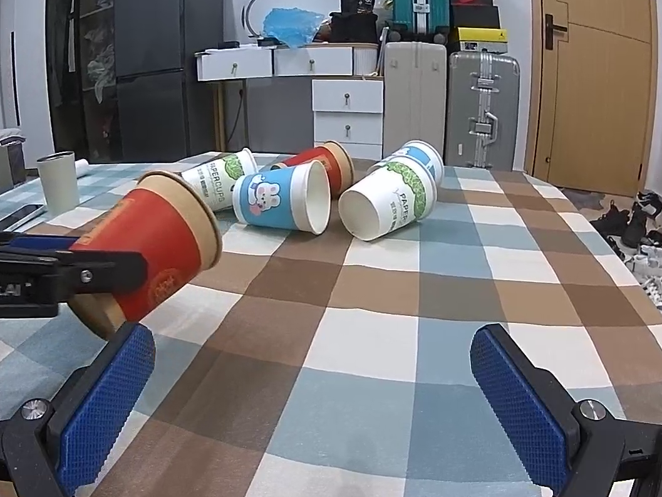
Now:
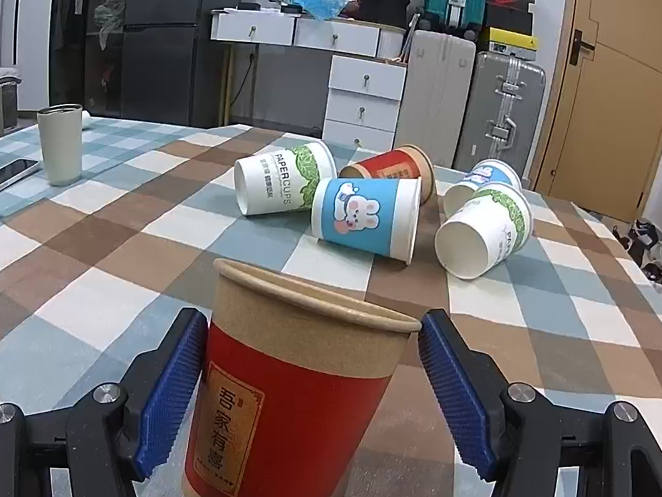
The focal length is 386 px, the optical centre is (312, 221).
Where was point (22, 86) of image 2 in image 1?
[27, 145]
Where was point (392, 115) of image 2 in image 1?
[377, 128]
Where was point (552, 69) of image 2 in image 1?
[528, 58]
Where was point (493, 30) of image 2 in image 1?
[461, 30]
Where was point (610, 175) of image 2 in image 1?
[606, 152]
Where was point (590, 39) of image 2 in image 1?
[561, 20]
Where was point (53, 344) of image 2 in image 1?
hidden
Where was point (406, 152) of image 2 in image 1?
[325, 147]
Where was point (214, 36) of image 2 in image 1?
[200, 78]
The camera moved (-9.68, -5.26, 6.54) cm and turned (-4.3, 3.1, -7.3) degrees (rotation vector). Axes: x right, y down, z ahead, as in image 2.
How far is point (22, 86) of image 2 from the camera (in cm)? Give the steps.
Same point in image 1: (27, 145)
Lens distortion: too large to triangulate
Depth ≈ 212.8 cm
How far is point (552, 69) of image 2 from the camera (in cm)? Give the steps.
Same point in image 1: (528, 58)
Lens distortion: too large to triangulate
Depth ≈ 181.7 cm
